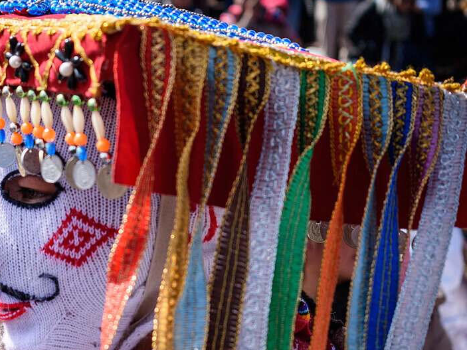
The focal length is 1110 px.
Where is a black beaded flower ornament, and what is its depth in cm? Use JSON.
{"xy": [18, 60], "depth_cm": 72.2}
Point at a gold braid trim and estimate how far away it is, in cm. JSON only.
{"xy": [175, 257], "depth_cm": 68.1}
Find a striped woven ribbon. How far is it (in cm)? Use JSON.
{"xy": [284, 277], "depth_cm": 71.7}
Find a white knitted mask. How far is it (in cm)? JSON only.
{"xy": [52, 265], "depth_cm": 77.6}
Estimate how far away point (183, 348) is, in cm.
68.8
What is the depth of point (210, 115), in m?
0.693
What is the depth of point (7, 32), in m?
0.734
